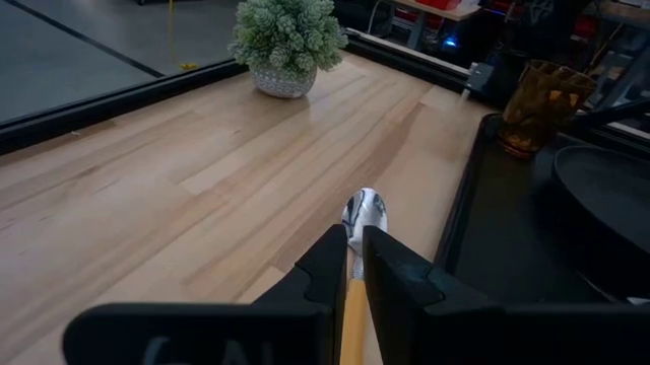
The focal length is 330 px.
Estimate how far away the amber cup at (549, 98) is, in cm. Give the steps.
True size ~ 13.3 cm
Opposite edges: (519, 157), (566, 66)
Size in the image = sqrt((566 - 519)**2 + (157 - 66)**2) = 102 px
Distance = focal length * true size / size in the image = 330 * 13.3 / 102 = 43.0 cm
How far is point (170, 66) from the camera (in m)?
2.529
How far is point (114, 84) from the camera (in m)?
2.172
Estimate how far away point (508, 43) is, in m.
0.545
